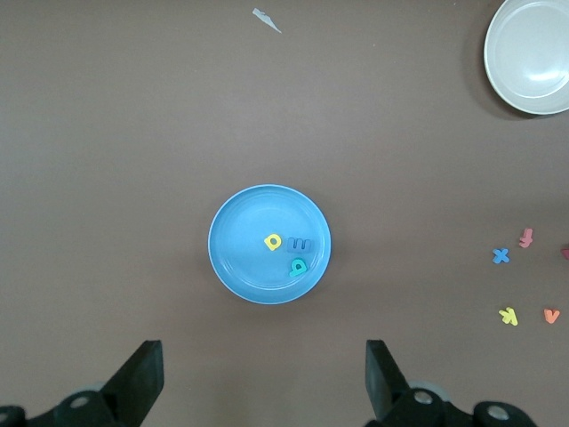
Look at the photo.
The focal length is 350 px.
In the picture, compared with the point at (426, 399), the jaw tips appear higher.
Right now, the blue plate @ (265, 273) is 0.42 metres from the gripper tips.
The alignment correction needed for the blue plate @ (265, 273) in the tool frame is 0.03 metres left and 0.07 metres down.
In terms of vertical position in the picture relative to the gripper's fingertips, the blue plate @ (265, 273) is further up.
